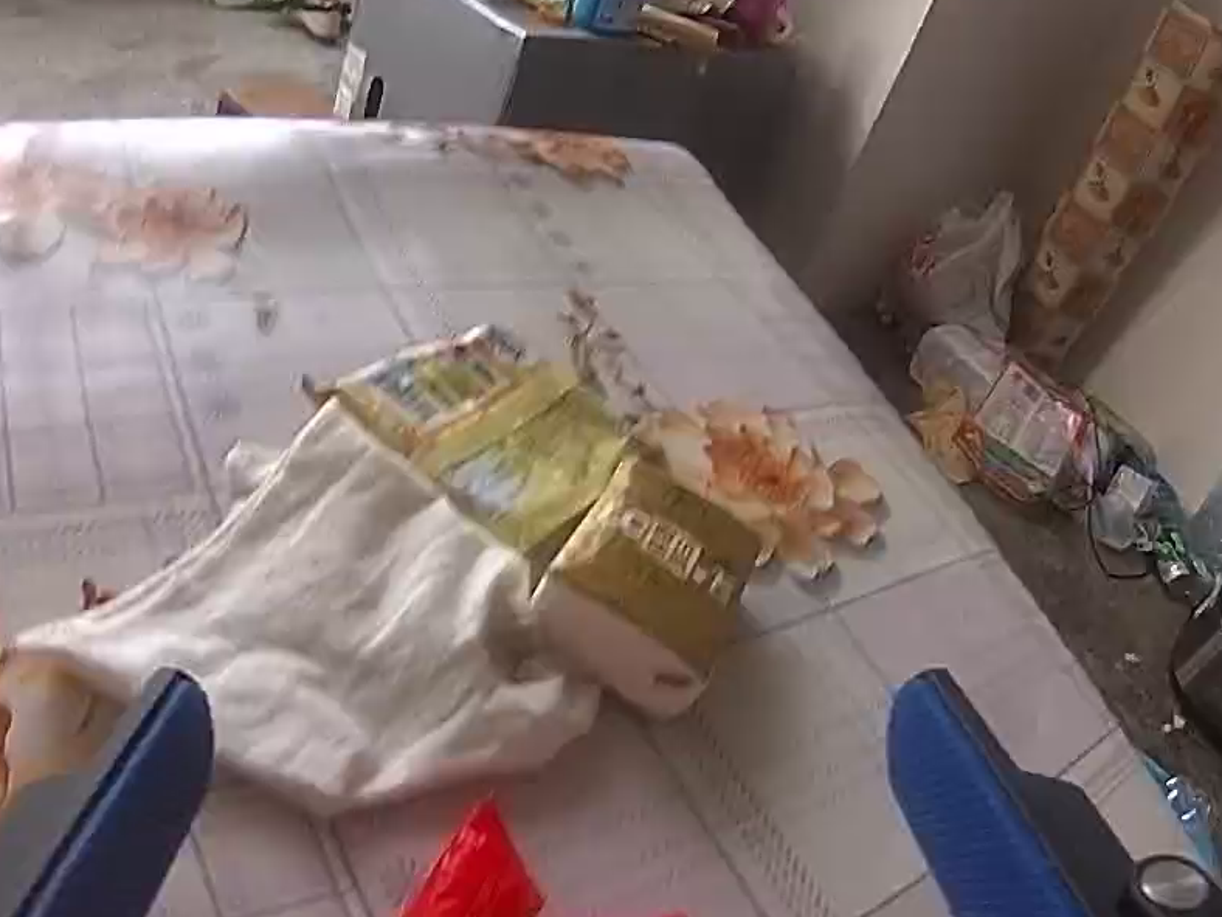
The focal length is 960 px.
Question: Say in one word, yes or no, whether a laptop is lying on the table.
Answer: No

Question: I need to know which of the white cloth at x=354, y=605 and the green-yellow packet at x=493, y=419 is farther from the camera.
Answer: green-yellow packet

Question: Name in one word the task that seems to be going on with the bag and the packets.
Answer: Packing

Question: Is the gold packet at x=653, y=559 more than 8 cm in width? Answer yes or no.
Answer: No

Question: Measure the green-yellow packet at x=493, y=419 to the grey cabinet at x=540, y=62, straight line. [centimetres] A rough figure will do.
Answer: 82

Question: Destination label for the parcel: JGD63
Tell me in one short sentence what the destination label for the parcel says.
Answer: The destination label for the parcel is JGD63.

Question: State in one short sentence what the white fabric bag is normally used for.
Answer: It is normally used for holding and carrying things.

